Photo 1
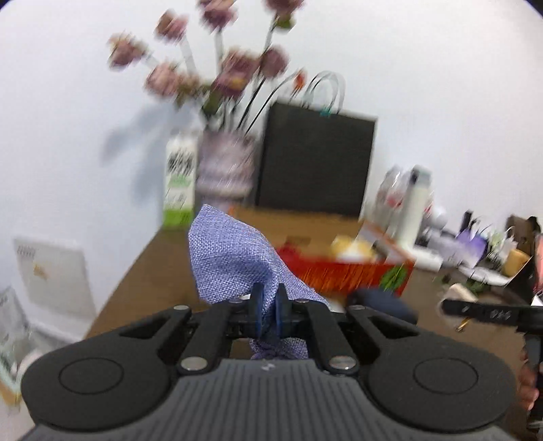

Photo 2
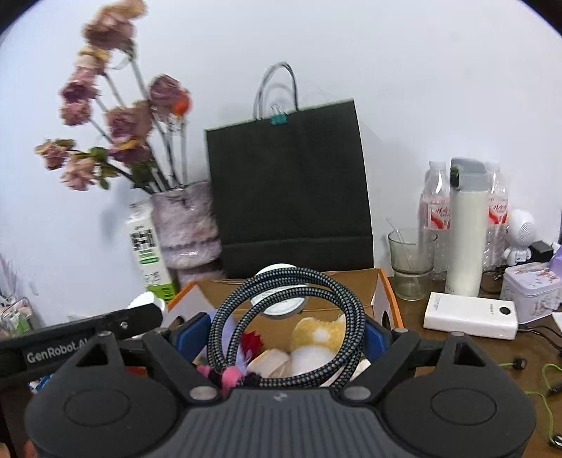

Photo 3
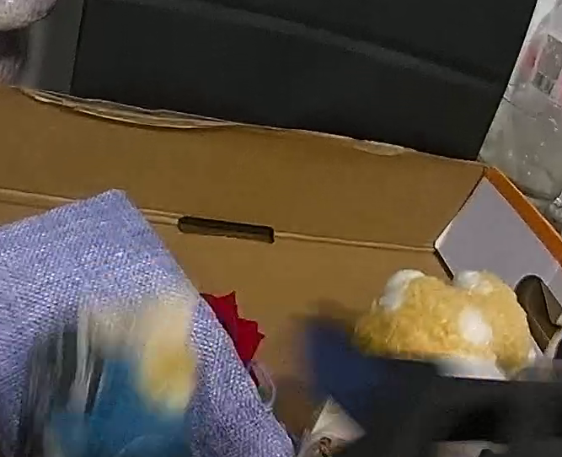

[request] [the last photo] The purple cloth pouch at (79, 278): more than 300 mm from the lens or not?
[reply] nope
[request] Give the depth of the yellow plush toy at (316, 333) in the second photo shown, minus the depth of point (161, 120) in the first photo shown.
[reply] -309 mm
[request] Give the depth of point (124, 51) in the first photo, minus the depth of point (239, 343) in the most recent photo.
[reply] 94 mm
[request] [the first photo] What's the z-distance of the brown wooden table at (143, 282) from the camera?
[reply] 363 mm
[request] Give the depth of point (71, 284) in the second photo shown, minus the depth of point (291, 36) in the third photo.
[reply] 469 mm
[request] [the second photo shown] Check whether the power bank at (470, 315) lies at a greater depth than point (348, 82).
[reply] nope
